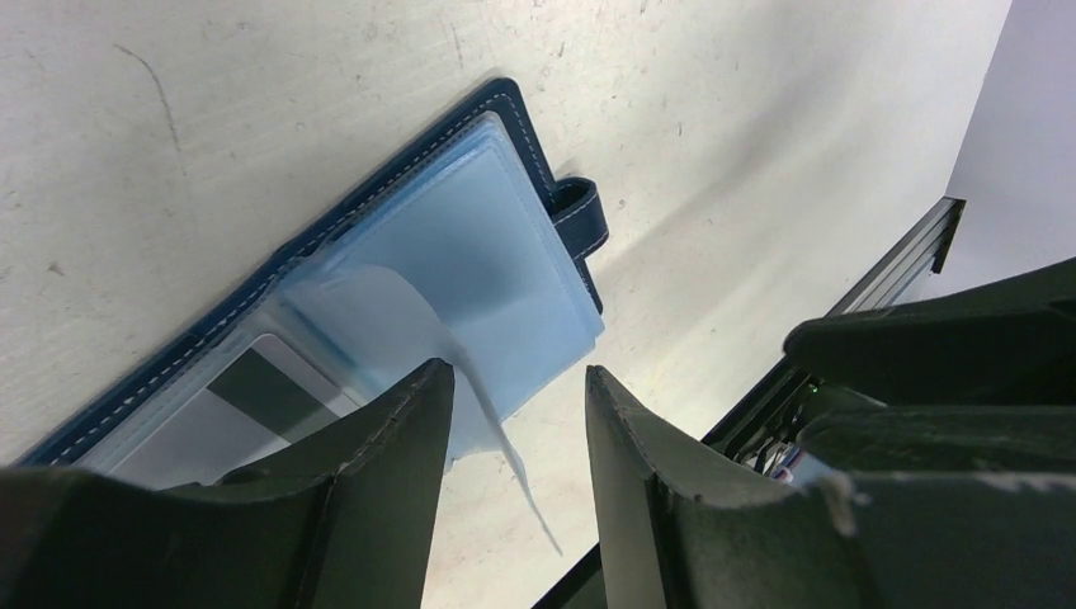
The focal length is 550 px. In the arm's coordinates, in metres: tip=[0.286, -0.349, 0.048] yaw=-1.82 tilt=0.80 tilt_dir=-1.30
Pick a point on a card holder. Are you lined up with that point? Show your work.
Card holder: at (532, 259)
Spot straight below the gripper: (463, 337)
Offset right in the picture ≈ 0.024 m
Offset up in the picture ≈ 0.020 m
Picture right, in the arm's axes = (cos(yaw), sin(yaw)) = (cos(-1.82), sin(-1.82)) = (-0.247, -0.969)
Picture up, in the arm's axes = (-sin(yaw), cos(yaw)) = (0.969, -0.247)
Move = offset right × picture right + offset up × picture up = 0.024 × (-0.247, -0.969) + 0.020 × (0.969, -0.247) = (0.013, -0.028) m
New position = tip + move = (0.286, -0.349) + (0.013, -0.028) = (0.299, -0.377) m
Distance to move = √(0.013² + (-0.028)²) = 0.031 m
Lined up (within 0.02 m)? 0.031 ≥ 0.02, so no
